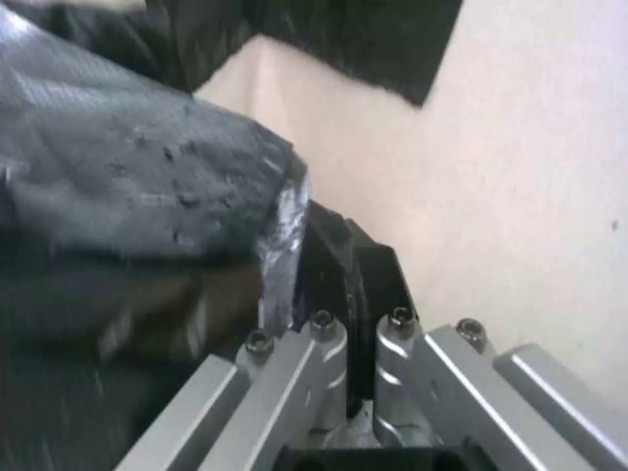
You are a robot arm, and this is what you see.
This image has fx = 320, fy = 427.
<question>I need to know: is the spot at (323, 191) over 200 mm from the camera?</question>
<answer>yes</answer>
